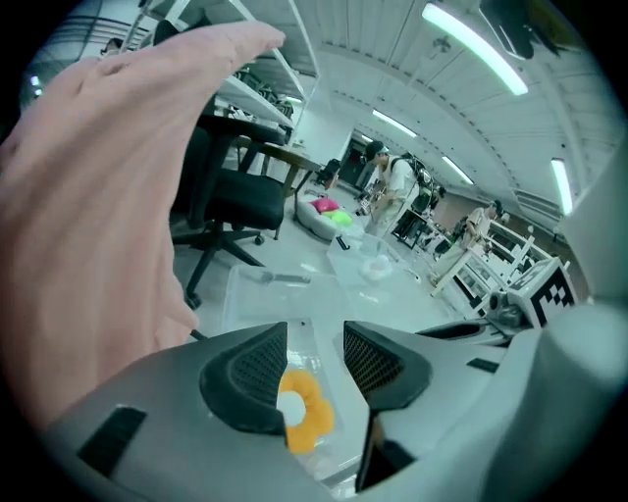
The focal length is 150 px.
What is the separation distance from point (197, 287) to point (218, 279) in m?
0.112

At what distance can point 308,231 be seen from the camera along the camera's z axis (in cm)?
158.6

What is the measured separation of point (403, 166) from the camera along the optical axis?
1.280 meters

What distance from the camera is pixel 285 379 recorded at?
423 mm

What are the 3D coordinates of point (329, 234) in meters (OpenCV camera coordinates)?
(0.134, -0.167, 1.476)

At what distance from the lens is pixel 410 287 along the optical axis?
1586mm

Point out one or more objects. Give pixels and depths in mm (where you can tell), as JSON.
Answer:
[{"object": "pink blanket", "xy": [99, 197]}, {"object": "office chair", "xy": [231, 201], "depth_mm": 425}, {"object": "clear storage bin", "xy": [256, 295]}, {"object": "orange flower pillow", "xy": [309, 417]}]

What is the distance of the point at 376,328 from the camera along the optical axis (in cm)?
8.2

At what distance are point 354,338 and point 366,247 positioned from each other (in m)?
1.423

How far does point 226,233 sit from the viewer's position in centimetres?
75.0

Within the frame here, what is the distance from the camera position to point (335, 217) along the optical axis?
158.9cm

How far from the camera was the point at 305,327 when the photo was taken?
2.234 ft

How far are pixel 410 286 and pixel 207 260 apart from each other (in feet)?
6.515

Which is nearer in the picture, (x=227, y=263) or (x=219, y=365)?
(x=219, y=365)

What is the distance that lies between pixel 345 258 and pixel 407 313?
0.804 metres

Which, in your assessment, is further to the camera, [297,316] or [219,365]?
[297,316]

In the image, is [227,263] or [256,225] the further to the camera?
[227,263]

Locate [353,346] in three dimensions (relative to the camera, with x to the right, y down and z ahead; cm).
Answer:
(2.5, 6.3, 8.7)
